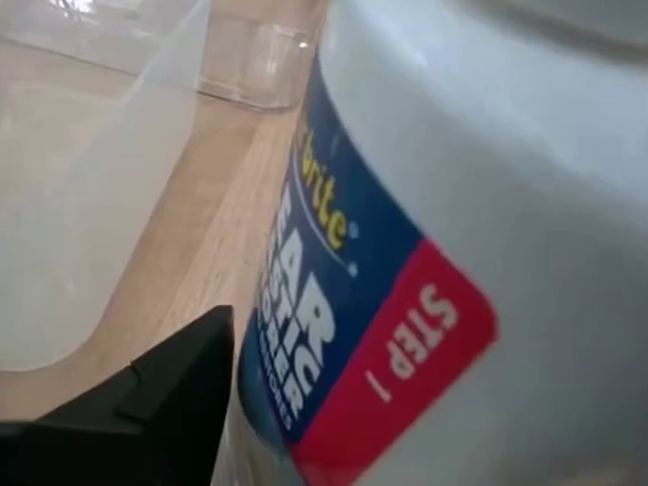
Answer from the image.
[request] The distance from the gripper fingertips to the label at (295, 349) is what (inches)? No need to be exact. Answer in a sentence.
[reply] The separation between the fingertips and the label at (295, 349) measures 2 inches.
